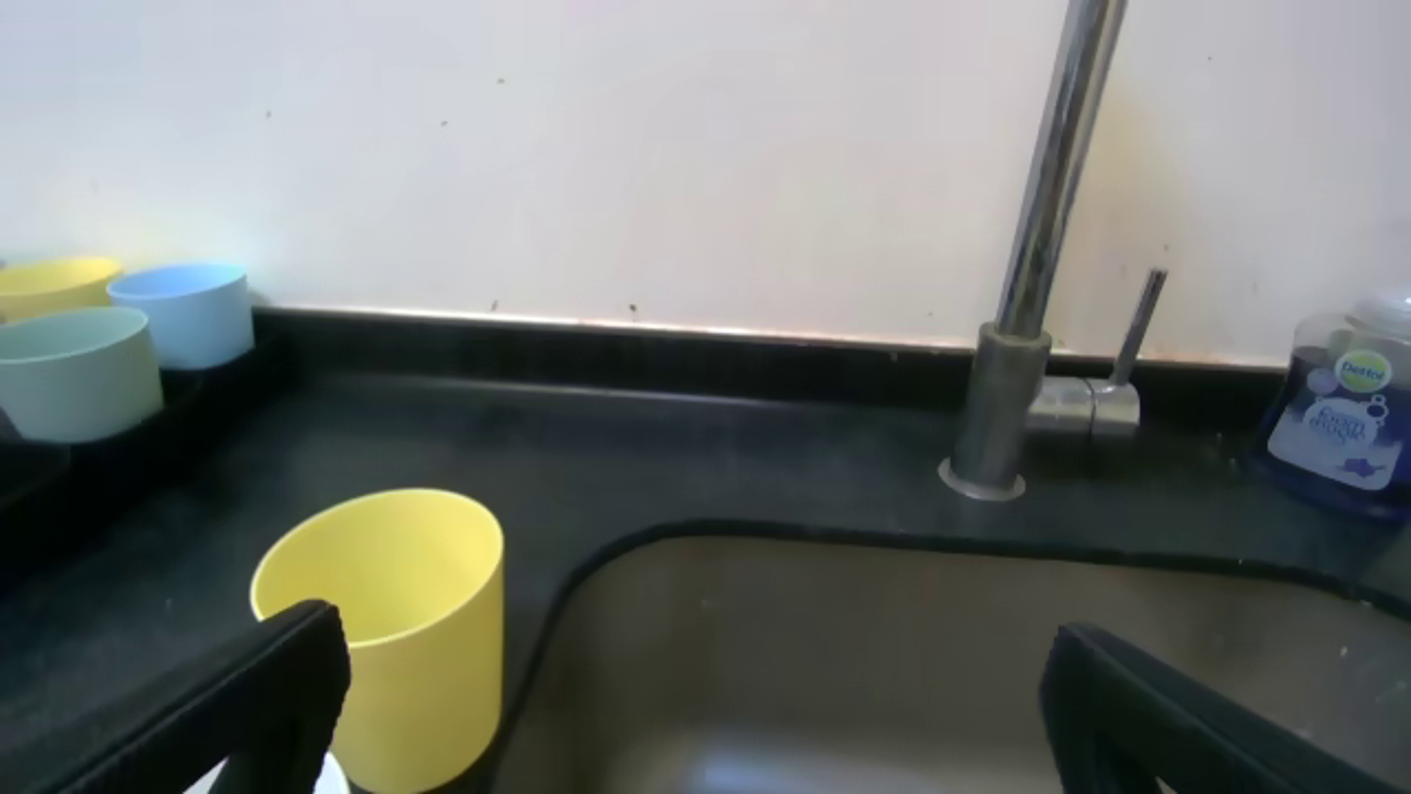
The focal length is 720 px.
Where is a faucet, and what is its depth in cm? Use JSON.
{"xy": [1021, 400], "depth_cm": 37.9}
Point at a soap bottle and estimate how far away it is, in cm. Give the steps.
Position in the image: (1334, 433)
Edges: (1331, 314), (1331, 506)
Size in pixels = 506 - 314 = 192 px
Real size ~ 11.0 cm
Distance = focal length * real size / size in pixels = 720 * 11.0 / 192 = 41.2 cm
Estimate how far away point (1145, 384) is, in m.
0.475
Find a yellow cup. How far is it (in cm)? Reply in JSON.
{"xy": [393, 554], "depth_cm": 26.0}
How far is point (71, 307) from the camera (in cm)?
43.5
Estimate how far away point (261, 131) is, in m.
0.464
